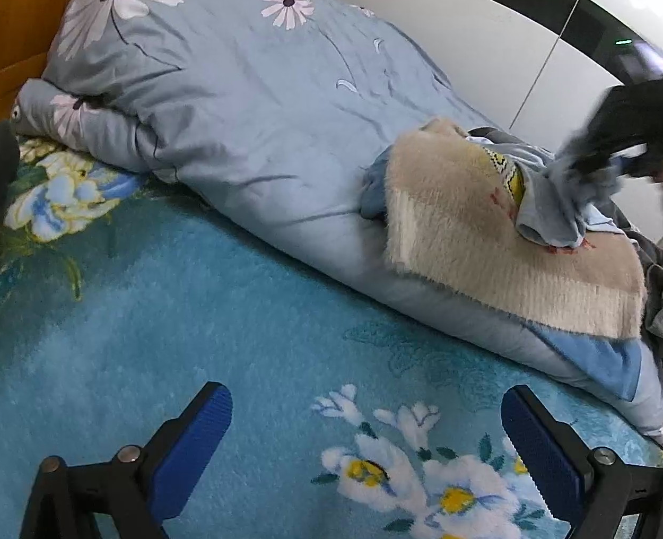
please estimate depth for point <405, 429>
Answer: roughly 19.7 centimeters
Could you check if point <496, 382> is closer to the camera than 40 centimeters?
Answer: yes
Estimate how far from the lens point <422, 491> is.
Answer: roughly 16.5 centimeters
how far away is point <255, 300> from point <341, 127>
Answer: roughly 34.1 centimeters
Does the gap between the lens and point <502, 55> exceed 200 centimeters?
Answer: no
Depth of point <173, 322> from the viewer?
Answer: roughly 21.0 centimeters
